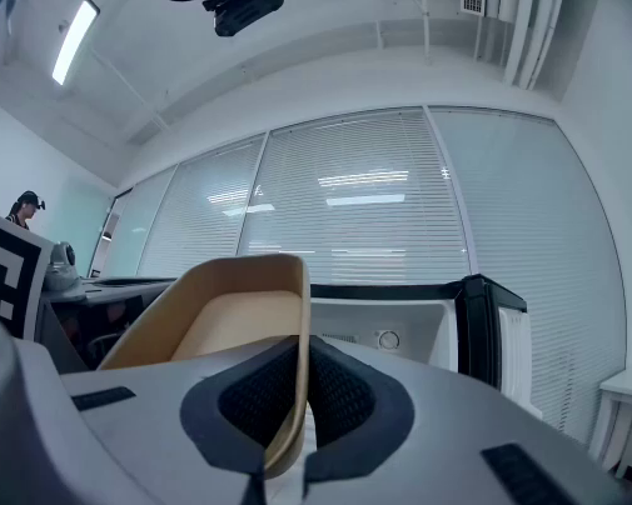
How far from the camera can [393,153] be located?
2.995 ft

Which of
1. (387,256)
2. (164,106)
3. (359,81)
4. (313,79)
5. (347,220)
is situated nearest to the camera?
(387,256)

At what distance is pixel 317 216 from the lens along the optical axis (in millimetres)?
919

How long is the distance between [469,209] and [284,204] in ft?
2.975

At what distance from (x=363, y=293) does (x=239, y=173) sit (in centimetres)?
128.1

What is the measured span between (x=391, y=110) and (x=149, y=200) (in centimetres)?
236.2

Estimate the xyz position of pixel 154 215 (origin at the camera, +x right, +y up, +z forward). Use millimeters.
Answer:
(-1498, 336, 1395)

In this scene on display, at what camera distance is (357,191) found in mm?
901

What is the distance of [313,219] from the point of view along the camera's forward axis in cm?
92.2

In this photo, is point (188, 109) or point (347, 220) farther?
point (188, 109)

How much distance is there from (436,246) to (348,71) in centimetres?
168.1

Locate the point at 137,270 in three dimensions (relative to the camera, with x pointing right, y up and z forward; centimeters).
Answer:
(-153.5, -17.3, 123.7)

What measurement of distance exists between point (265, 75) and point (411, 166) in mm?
2146

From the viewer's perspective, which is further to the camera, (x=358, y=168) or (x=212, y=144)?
(x=212, y=144)

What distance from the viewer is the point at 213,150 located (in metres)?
1.426

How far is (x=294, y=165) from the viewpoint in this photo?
1080mm

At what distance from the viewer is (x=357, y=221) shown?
0.851 metres

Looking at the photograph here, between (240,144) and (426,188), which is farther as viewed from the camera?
(240,144)

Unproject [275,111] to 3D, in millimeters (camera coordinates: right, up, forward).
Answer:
(-322, 1188, 1343)

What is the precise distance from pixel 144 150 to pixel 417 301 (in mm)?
4147

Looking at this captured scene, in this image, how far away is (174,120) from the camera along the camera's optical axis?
6.899ft

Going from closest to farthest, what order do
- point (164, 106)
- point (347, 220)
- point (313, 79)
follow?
point (347, 220), point (313, 79), point (164, 106)

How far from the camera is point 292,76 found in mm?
1508
